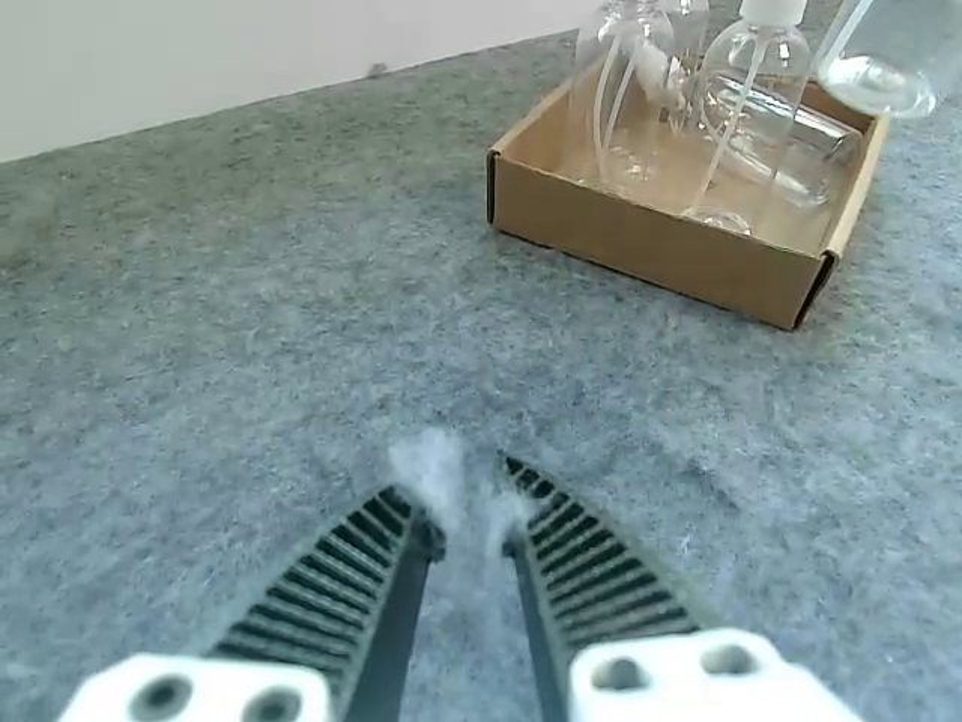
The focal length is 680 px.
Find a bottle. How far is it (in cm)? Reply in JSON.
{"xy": [759, 56], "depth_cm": 26.7}
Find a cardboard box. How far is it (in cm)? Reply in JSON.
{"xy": [770, 279], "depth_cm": 26.8}
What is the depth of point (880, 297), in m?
0.29
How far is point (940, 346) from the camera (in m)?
0.27
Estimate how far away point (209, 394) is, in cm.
25.9
